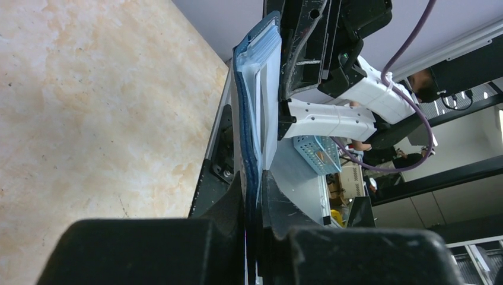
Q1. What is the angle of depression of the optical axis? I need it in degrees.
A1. 28

